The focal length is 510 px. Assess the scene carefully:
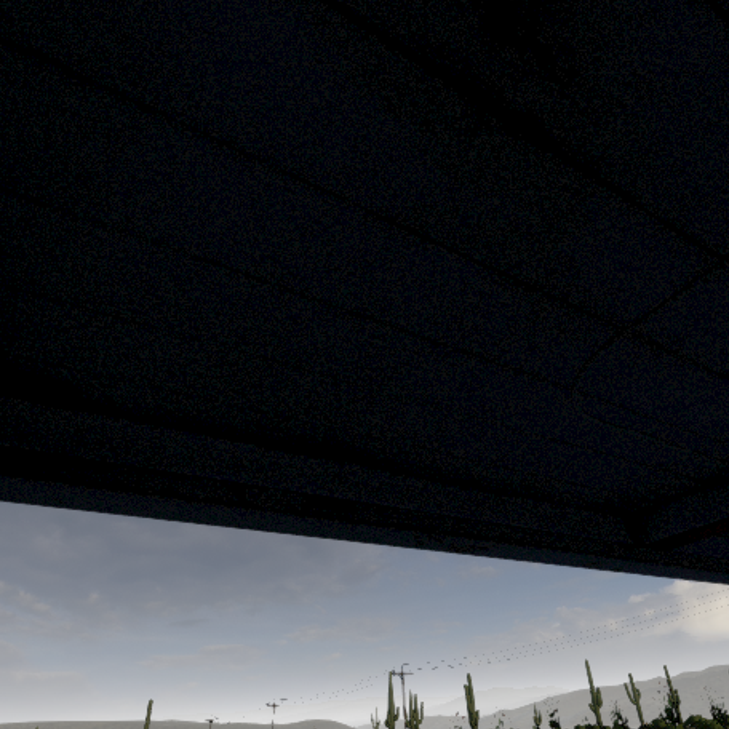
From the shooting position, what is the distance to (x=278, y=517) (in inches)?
80.4

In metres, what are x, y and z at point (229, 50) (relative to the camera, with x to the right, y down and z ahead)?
(-0.23, -0.54, 0.99)

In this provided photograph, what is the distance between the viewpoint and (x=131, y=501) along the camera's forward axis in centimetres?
187

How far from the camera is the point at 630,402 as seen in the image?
195 centimetres

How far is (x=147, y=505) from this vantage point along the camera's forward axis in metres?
1.91

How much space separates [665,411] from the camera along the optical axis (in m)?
2.02

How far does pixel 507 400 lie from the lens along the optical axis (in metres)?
1.93

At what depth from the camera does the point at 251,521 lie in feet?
6.82

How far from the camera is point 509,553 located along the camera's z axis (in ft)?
8.55

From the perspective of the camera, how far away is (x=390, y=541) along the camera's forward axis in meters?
2.35
